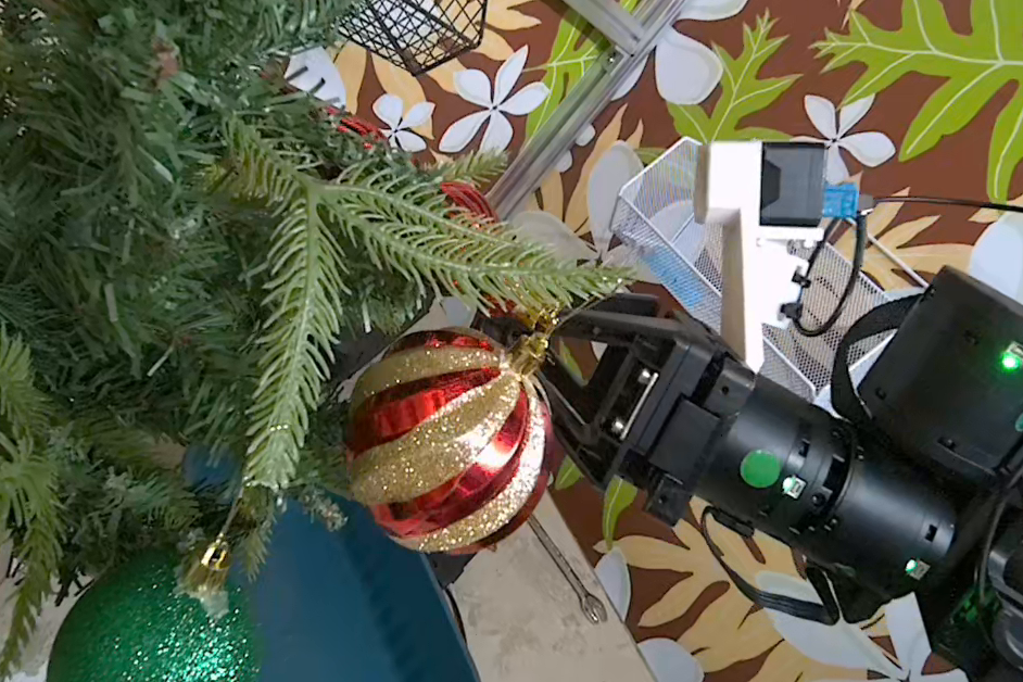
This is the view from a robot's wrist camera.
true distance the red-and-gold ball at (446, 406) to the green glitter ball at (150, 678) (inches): 4.2
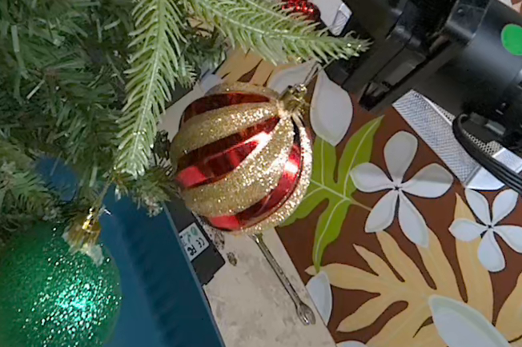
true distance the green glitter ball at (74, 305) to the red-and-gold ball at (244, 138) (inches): 3.8
